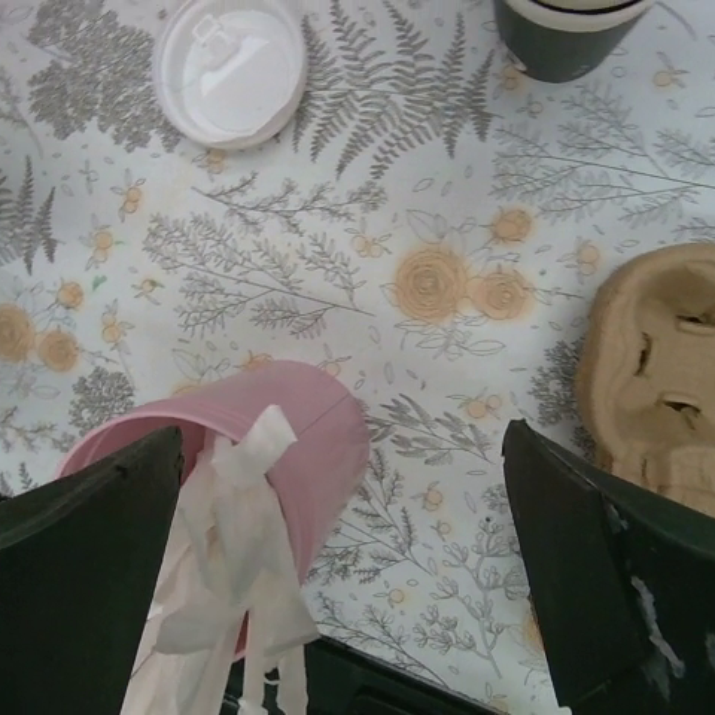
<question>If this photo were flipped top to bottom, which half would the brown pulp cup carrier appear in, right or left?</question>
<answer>right</answer>
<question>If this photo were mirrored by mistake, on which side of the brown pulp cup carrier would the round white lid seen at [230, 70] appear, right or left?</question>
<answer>right</answer>
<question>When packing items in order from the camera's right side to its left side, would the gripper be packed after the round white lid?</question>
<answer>no</answer>
